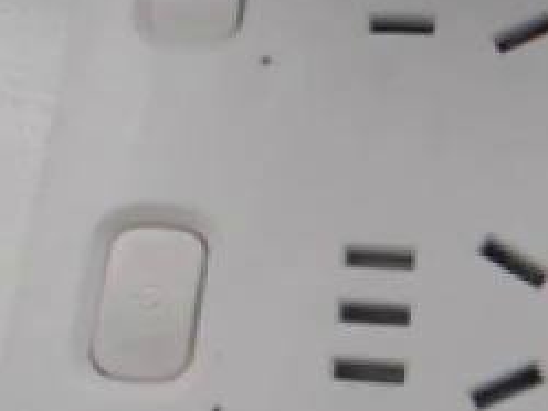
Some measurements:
The object referred to as the switch at 146,321 is roughly 1.7 cm long.
The physical width of the switch at 146,321 comes out to 1.1 cm.
In camera coordinates, the switch at 146,321 has a depth of 11.7 cm.
